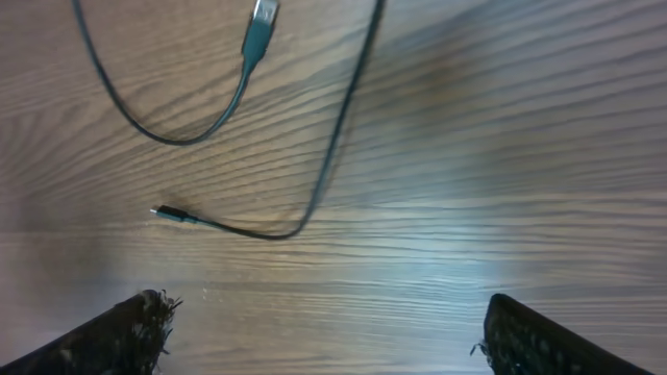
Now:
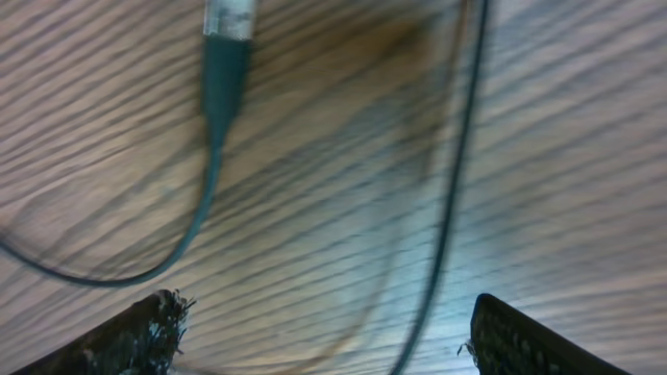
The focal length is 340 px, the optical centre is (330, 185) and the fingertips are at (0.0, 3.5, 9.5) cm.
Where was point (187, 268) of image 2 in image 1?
[213, 145]
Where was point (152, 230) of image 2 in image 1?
[200, 117]
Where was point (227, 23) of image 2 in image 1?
[263, 12]
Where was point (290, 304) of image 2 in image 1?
[266, 179]
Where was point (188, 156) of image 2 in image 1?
[230, 78]
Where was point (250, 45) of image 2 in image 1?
[272, 26]
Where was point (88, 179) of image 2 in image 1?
[174, 80]
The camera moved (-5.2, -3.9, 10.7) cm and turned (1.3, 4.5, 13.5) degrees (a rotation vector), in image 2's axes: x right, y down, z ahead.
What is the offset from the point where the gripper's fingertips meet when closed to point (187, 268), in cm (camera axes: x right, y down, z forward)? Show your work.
In image 1: (213, 145)
Lens distortion: small
Without the rotation = (213, 145) rotated by (-1.3, -4.5, -13.5) degrees = (177, 184)
Disparity in y = 184 − 268 = -84 px
Pixels from centre = 184 − 185 = -1 px
Depth = (focal length × move down − pixels from centre × move ahead) ÷ disparity = (340 × (-3.9) − (-1) × 10.7) ÷ (-84) = (-1326 − (-10.7)) ÷ (-84) = -1315.3 ÷ (-84) = 15.7 cm
Right of the camera = (x − centre x) × depth ÷ focal length = (187 − 330) × 15.7 ÷ 340 = -6.6 cm
Down from the camera = (y − centre y) × depth ÷ focal length = (268 − 185) × 15.7 ÷ 340 = 3.8 cm
From the fingertips = (right, down, depth) − fingertips = (-6.6, 3.8, 15.7) − (0.0, 3.5, 9.5) = (-6.6, 0.3, 6.2) cm
Between the fingers? no
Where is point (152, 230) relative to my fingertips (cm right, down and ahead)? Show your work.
In image 1: (200, 117)
Lens distortion: small
Without the rotation = (200, 117) rotated by (-1.3, -4.5, -13.5) degrees = (157, 159)
Disparity in y = 159 − 230 = -71 px
Pixels from centre = 159 − 185 = -26 px
Depth = (focal length × move down − pixels from centre × move ahead) ÷ disparity = (340 × (-3.9) − (-26) × 10.7) ÷ (-71) = (-1326 − (-278.2)) ÷ (-71) = -1047.8 ÷ (-71) = 14.8 cm
Right of the camera = (x − centre x) × depth ÷ focal length = (152 − 330) × 14.8 ÷ 340 = -7.7 cm
Down from the camera = (y − centre y) × depth ÷ focal length = (230 − 185) × 14.8 ÷ 340 = 2.0 cm
From the fingertips = (right, down, depth) − fingertips = (-7.7, 2.0, 14.8) − (0.0, 3.5, 9.5) = (-7.7, -1.5, 5.3) cm
Between the fingers? no
